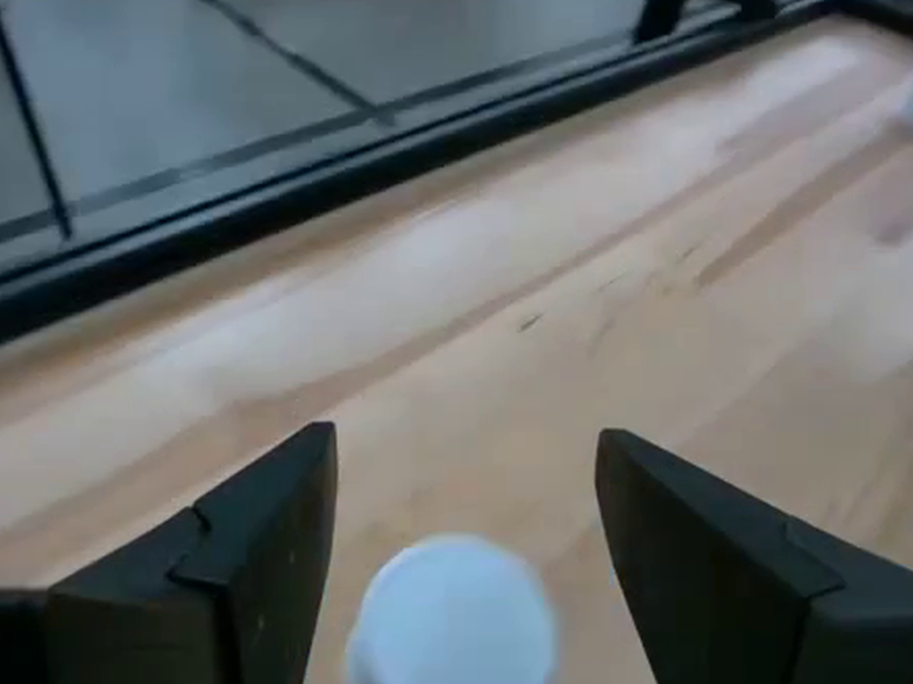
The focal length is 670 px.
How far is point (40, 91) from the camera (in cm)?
212.7
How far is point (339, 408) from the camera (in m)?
0.243
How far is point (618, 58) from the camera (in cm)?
44.7
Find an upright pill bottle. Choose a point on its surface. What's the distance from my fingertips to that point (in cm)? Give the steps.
Where the fingertips would meet: pixel (477, 463), depth: about 11.0 cm
Upright pill bottle: pixel (453, 620), depth: about 12.4 cm
Forward = object depth - fingertip depth = 12.4 - 11.0 = 1.4 cm
Right of the fingertips: about -0.3 cm
Down from the fingertips: about 3.2 cm
Straight-line distance = sqrt(forward^2 + right^2 + down^2) = sqrt(1.4^2 + (-0.3)^2 + 3.2^2) = 3.5 cm
